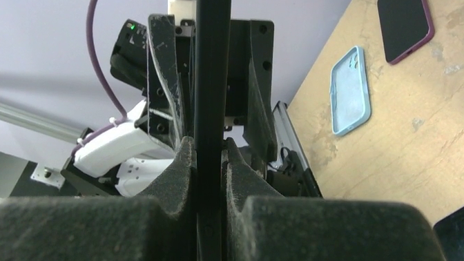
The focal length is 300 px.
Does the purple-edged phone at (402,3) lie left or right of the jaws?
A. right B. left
A
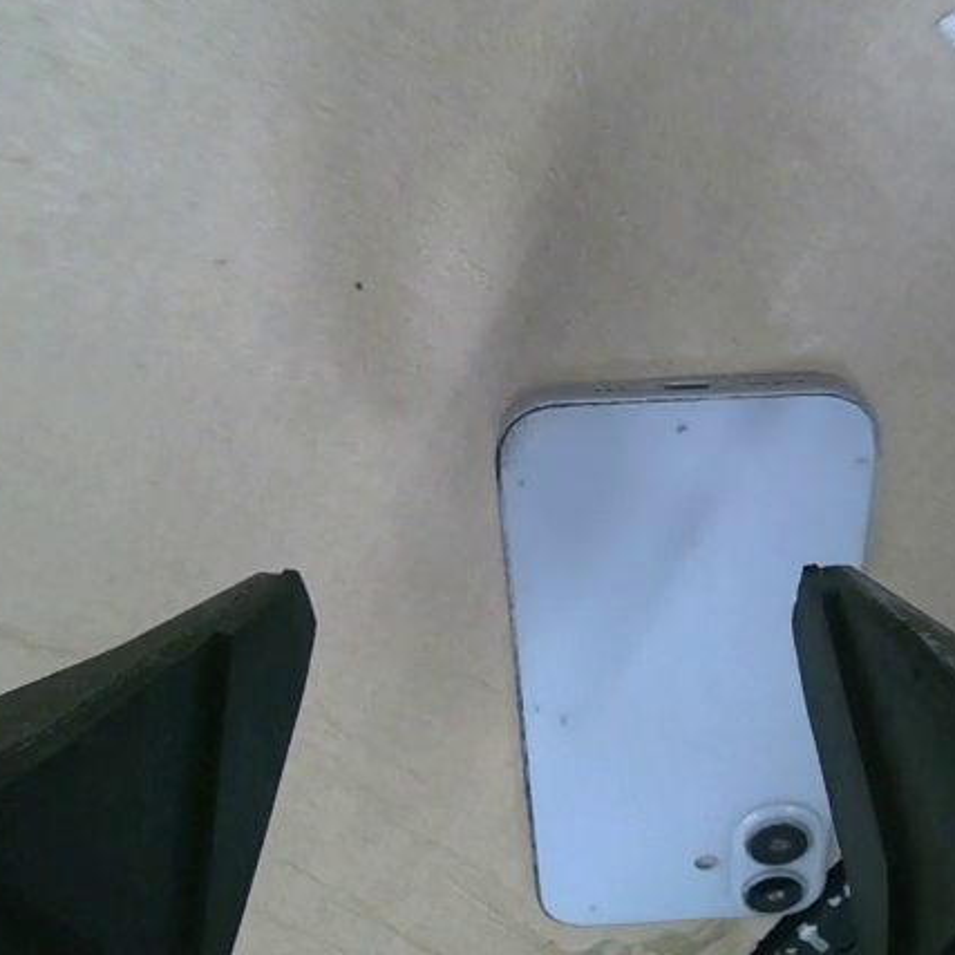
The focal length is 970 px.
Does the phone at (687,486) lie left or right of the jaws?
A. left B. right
B
